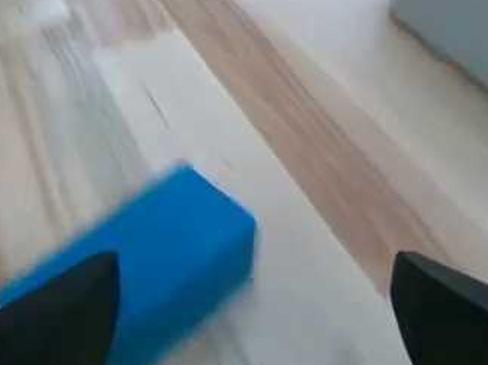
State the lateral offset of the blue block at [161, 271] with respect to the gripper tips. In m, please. 0.022 metres to the left
